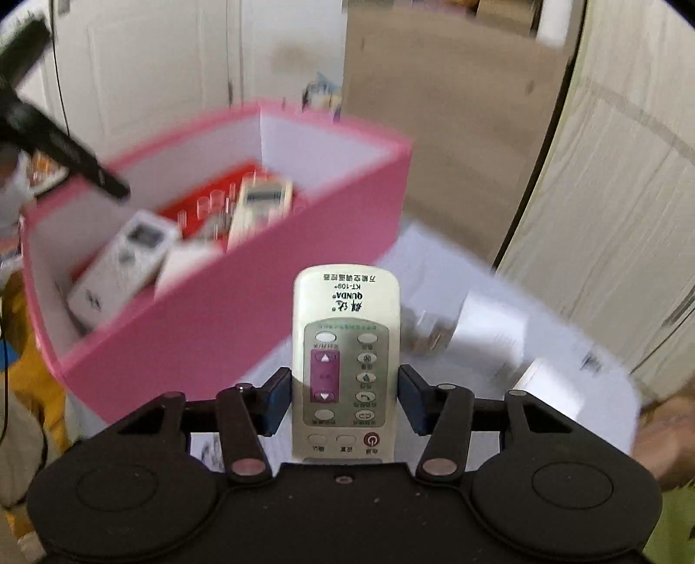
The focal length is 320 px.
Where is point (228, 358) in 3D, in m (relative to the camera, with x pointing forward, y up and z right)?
(0.190, -0.035, -0.071)

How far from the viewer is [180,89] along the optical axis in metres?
1.02

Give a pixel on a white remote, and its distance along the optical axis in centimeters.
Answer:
[345, 356], 11.9 centimeters

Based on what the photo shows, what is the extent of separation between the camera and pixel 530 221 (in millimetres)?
494

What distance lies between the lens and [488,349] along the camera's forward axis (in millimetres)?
222

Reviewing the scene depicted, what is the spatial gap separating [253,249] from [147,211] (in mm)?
208

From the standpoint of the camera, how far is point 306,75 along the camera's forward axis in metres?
1.06

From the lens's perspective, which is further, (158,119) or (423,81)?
(158,119)

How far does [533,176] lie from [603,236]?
0.538 feet

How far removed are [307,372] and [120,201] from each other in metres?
0.25

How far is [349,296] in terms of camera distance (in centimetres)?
12.2

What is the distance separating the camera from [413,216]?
0.70 metres

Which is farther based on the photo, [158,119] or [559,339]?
[158,119]

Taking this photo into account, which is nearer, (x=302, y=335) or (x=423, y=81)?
(x=302, y=335)

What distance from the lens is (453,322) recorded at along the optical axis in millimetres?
261

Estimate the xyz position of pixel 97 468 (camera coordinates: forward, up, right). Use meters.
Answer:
(0.045, -0.034, -0.050)

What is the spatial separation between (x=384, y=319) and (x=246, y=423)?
67mm

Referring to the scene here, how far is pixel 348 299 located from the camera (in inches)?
4.79
